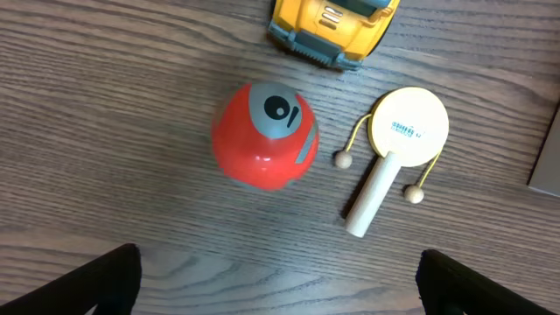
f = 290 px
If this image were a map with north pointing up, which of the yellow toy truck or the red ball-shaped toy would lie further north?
the yellow toy truck

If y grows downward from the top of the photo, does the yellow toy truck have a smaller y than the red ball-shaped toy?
yes

